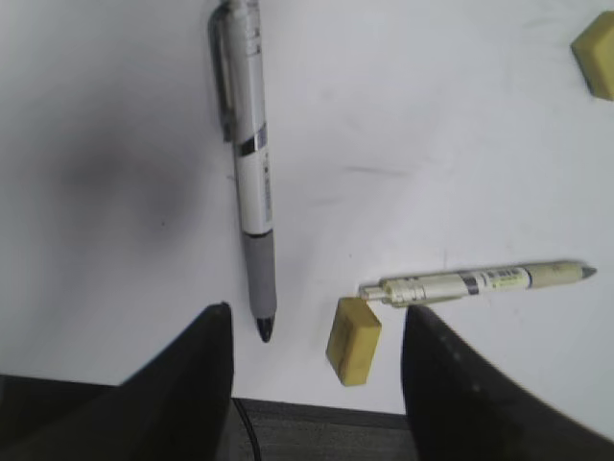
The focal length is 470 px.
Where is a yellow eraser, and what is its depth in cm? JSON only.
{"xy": [357, 327], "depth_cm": 20.4}
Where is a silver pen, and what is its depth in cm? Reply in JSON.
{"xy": [235, 40], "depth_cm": 14.9}
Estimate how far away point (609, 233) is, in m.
0.270
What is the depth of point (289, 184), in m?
0.183
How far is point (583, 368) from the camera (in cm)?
32.3
